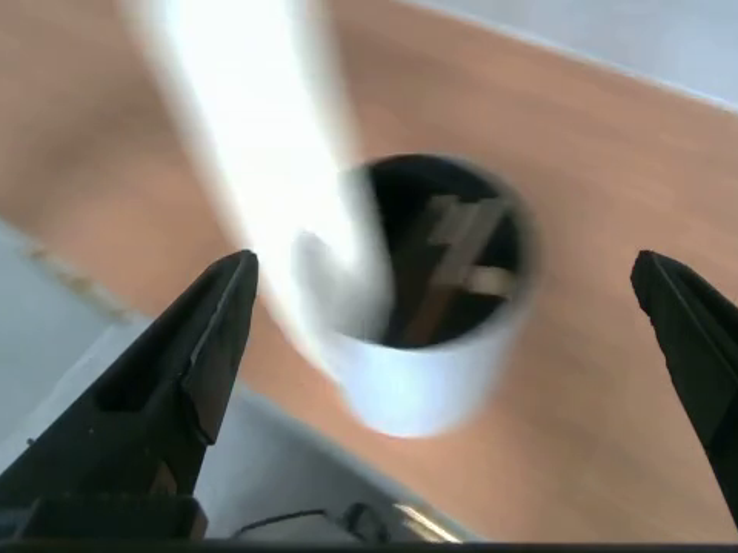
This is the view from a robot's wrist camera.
Question: How far from the camera would you say the spot at pixel [655, 228] is? Tell me briefly.
Answer: Estimated at 0.531 m.

Question: how far behind the spot at pixel [102, 28], depth-wise, is the spot at pixel [266, 467]? Tell me briefly.
Answer: Estimated 0.318 m.

Question: Estimate depth: the spot at pixel [122, 182]. Tell me briefly.
Answer: Approximately 0.663 m.

Question: Which one is closer up, the spot at pixel [94, 278] or the spot at pixel [151, 80]? Tell me briefly.
Answer: The spot at pixel [94, 278], by the look of it.

Question: Depth to the spot at pixel [540, 298], please. Answer in a sentence.
Answer: The spot at pixel [540, 298] sits about 0.501 m away.

